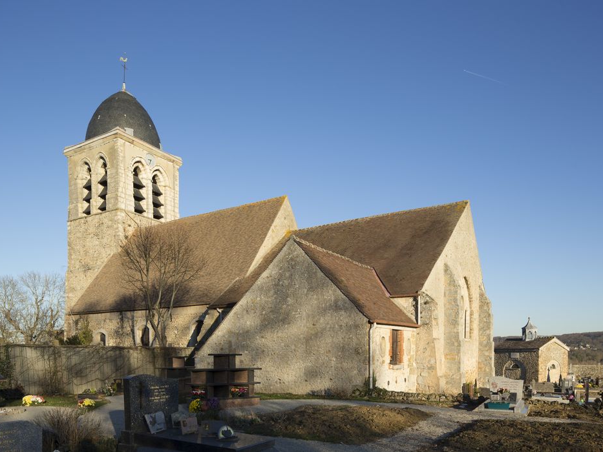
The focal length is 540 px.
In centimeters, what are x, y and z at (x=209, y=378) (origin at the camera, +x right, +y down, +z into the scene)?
(-265, 439, 1549)

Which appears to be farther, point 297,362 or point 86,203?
point 86,203

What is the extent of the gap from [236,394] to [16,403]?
817cm

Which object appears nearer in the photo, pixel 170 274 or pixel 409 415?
pixel 409 415

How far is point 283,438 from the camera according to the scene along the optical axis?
11.2 metres

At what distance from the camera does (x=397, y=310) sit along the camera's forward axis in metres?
21.1

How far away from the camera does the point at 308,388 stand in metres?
19.0

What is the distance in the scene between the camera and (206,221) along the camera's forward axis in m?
33.0

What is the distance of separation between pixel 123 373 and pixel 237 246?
336 inches

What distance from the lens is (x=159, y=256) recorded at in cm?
2829

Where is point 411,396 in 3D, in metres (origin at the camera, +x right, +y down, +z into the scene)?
(3.62, 5.63, 17.63)

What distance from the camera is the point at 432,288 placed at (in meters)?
22.2

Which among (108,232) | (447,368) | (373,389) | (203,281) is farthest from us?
(108,232)

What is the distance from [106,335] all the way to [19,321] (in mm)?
17353

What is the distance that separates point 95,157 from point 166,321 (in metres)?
15.1

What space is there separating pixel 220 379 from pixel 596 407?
1174 centimetres

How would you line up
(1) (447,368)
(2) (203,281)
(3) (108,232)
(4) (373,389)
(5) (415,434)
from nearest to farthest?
1. (5) (415,434)
2. (4) (373,389)
3. (1) (447,368)
4. (2) (203,281)
5. (3) (108,232)

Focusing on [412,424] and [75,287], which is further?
[75,287]

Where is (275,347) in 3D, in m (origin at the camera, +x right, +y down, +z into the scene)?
(-0.98, 4.52, 20.05)

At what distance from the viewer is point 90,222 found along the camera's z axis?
3597cm

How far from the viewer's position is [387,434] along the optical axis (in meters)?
11.8

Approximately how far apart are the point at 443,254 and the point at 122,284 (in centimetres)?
1842

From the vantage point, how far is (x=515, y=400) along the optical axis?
55.0 feet
